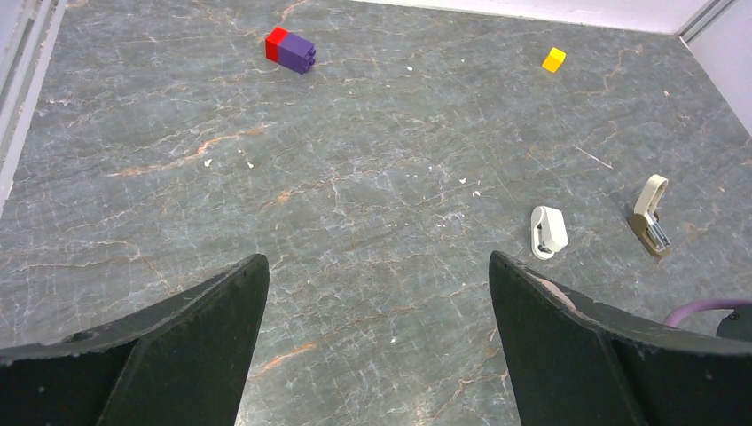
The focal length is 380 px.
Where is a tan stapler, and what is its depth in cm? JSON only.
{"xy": [643, 219], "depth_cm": 51.3}
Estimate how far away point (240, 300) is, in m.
0.118
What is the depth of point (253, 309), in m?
0.129
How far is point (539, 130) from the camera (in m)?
0.580
